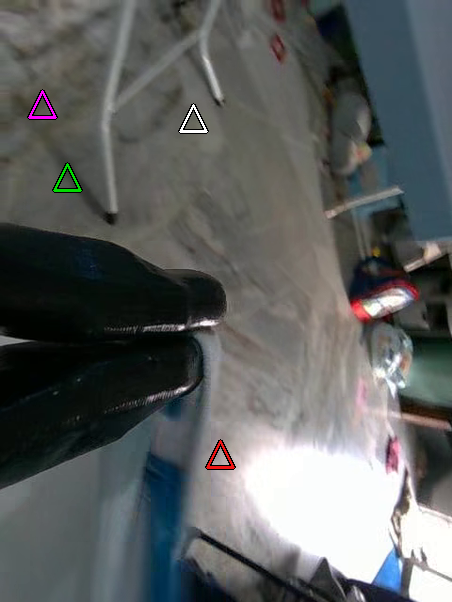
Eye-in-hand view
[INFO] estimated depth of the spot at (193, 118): 1073 millimetres.
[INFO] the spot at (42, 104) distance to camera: 802 millimetres.
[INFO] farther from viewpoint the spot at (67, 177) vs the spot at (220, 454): The spot at (220, 454).
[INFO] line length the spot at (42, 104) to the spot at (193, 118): 413 millimetres.
